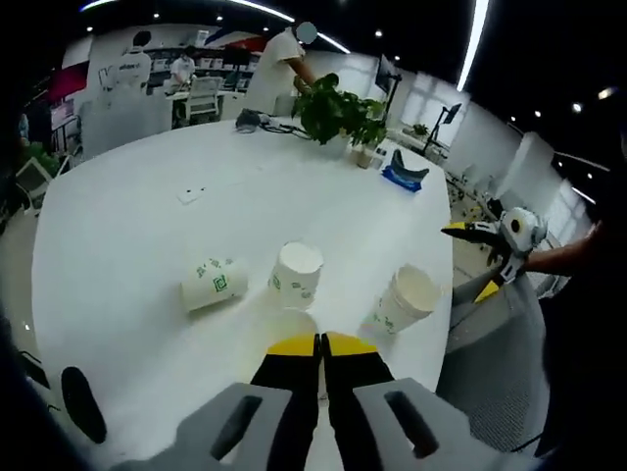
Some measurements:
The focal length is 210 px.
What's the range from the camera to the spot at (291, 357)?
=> 3.2 in
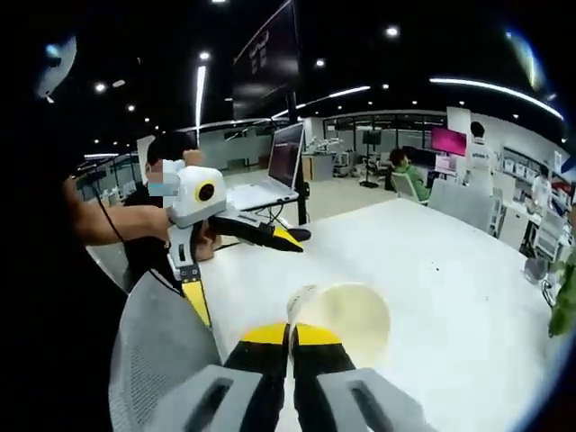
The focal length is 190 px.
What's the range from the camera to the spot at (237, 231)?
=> 10.4 in
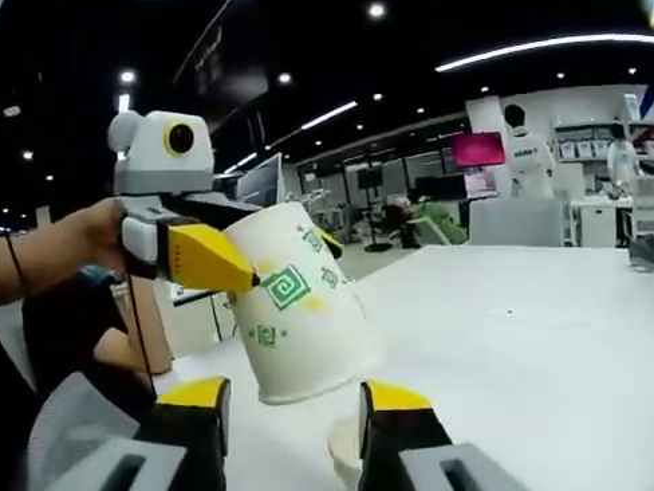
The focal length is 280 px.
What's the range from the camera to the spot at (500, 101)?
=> 145.2 in
